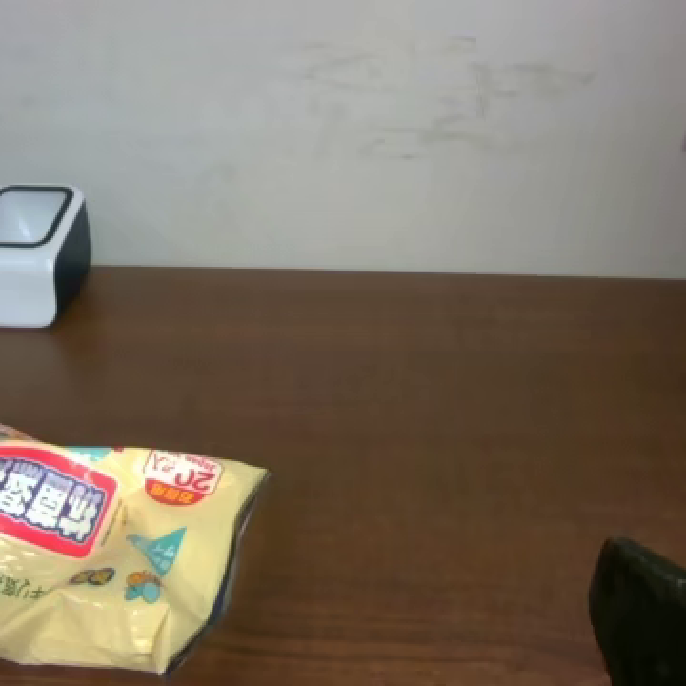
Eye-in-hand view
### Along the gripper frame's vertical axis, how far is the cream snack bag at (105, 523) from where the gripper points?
0.125 m down.

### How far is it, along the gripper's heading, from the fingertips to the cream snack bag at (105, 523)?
0.154 m forward.

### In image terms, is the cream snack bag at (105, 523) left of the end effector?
Yes

